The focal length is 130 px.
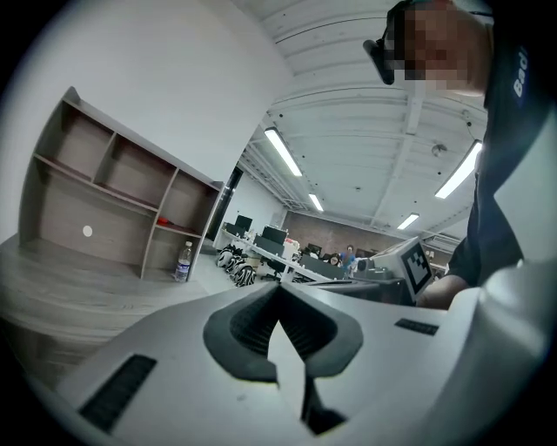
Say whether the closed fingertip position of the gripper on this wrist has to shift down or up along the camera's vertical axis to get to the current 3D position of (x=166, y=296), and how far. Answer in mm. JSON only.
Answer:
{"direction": "down", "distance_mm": 261}

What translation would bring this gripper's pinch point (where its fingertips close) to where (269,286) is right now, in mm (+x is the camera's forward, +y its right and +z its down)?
(-7, -16, -1)

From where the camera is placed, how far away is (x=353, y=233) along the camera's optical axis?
435.2 cm

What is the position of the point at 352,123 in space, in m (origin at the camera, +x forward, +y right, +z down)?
(1.476, 1.068, -1.430)

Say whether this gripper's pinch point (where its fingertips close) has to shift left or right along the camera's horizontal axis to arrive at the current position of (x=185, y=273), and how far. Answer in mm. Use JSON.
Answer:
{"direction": "left", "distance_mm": 502}

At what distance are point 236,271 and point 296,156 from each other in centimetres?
273.3

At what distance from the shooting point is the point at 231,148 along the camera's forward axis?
2.581ft

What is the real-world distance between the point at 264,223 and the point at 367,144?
4.040m

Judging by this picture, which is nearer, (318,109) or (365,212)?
(318,109)

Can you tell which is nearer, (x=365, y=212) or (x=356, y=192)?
(x=356, y=192)

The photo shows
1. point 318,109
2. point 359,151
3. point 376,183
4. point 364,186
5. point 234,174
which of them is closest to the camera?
point 318,109

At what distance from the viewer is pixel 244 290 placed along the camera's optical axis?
90 mm

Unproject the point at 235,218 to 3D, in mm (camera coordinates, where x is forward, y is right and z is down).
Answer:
(3930, -1325, -136)

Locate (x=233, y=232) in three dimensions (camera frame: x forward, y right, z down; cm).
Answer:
(345.3, -121.5, 25.8)

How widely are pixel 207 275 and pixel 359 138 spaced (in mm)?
3433

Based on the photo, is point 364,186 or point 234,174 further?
point 234,174

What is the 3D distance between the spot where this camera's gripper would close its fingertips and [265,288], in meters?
0.022

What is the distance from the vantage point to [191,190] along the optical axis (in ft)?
2.121

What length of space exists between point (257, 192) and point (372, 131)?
363.7 centimetres

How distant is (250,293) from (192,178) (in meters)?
0.688

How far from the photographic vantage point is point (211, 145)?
0.672 meters

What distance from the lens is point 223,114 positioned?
65.4 cm

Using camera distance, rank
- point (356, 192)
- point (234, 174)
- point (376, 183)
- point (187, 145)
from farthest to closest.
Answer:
1. point (234, 174)
2. point (356, 192)
3. point (376, 183)
4. point (187, 145)

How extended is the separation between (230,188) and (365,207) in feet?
13.649

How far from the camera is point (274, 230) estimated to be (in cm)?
295.0

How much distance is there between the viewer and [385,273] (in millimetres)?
138

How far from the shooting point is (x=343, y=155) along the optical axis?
217.0cm
